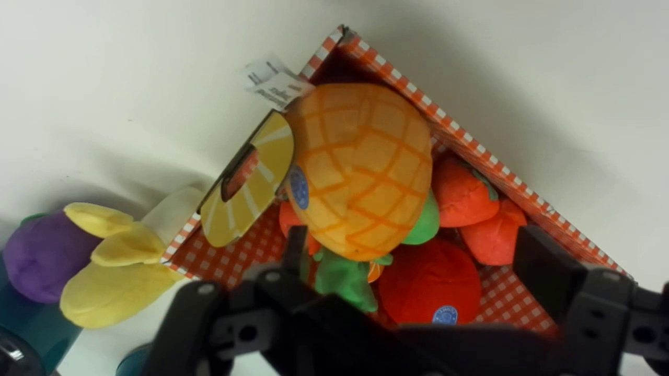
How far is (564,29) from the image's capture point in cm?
27.2

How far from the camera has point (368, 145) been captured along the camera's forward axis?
0.182 metres

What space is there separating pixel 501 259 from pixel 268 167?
20.8cm

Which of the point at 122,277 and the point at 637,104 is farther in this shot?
the point at 637,104

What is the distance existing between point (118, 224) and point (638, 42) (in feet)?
1.300

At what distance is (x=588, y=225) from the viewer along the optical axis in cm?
35.8

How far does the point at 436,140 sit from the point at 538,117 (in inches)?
3.40

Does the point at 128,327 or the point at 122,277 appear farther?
the point at 128,327

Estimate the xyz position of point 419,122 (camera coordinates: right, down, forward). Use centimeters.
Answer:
(4.4, -3.5, 20.2)

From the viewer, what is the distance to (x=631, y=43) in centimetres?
27.7

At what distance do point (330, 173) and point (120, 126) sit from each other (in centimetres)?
20.6

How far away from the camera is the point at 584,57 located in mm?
282

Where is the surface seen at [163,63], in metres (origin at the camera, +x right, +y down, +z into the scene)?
(-0.124, -0.090, 0.276)

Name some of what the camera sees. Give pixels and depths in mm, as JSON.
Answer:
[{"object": "red round toy", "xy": [429, 282], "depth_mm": 292}, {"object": "pineapple-slice cutout", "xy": [251, 183], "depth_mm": 186}]

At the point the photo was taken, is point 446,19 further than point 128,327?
No

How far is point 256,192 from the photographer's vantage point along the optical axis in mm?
180

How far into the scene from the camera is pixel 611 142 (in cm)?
31.6

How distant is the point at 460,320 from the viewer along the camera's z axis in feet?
0.956
